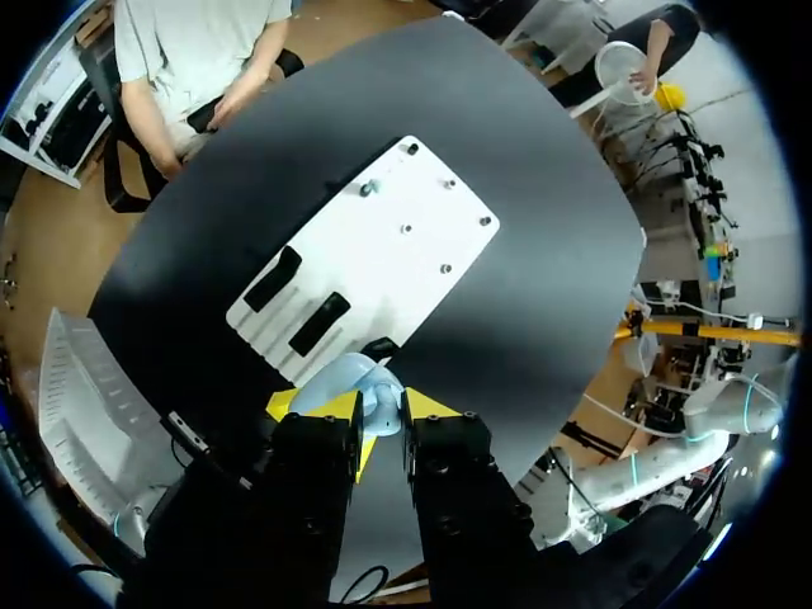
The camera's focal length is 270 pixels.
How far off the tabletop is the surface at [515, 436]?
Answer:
0.0cm
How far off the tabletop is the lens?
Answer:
27.8cm
